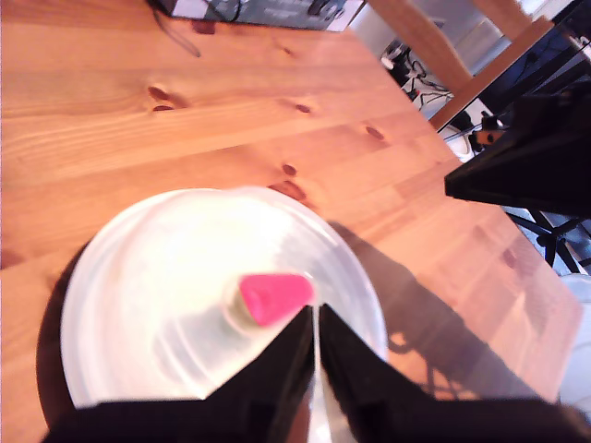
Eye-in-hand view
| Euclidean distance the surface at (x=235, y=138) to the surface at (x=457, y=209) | 310 mm. |
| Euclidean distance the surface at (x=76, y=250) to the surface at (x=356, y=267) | 198 mm. |
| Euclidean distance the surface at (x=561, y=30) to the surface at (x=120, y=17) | 2897 mm. |
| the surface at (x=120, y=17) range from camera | 386 mm. |
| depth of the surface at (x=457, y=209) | 540 mm. |
